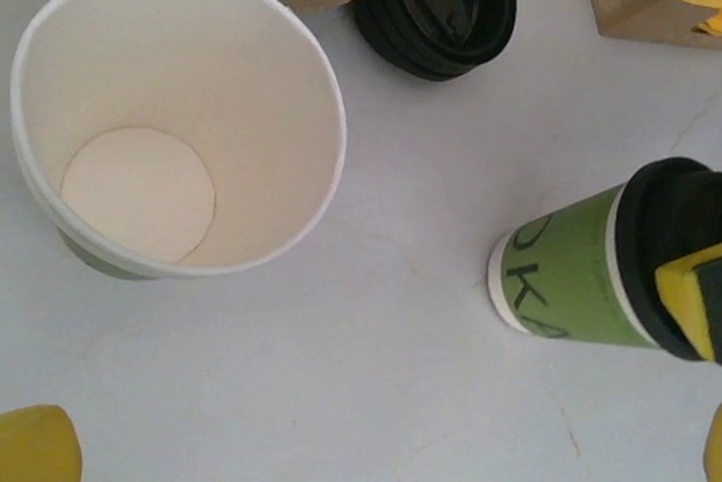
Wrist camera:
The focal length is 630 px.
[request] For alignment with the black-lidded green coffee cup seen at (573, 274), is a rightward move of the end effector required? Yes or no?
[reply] Yes
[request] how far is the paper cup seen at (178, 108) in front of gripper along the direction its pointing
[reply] 17.2 cm or so.
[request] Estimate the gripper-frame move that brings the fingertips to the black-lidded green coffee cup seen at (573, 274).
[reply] The gripper should go 8.5 cm right, 8.1 cm down and 17.4 cm forward.
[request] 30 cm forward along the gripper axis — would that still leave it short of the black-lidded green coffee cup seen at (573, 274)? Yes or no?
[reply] No
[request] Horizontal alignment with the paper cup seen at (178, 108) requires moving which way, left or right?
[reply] Left, as far as I can tell.
